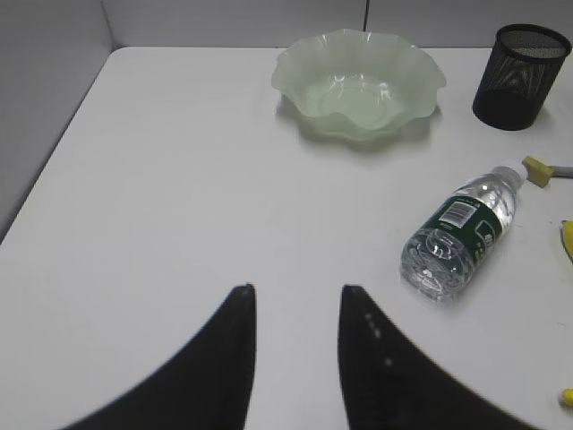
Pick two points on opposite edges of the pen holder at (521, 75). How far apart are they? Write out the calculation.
Actual span ≈ 7.7 cm
Edges: (488, 60), (548, 92)
Span in pixels = sqrt((548 - 488)^2 + (92 - 60)^2) = 68 px
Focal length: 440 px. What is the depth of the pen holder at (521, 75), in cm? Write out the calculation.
Depth = focal length * actual span / span in pixels = 440 * 7.7 / 68 = 49.8 cm
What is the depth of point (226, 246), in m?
0.436
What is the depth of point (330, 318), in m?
0.383
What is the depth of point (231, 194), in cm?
48.6
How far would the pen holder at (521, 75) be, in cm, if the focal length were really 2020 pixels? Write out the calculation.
Depth = focal length * actual span / span in pixels = 2020 * 7.7 / 68 = 228.7 cm
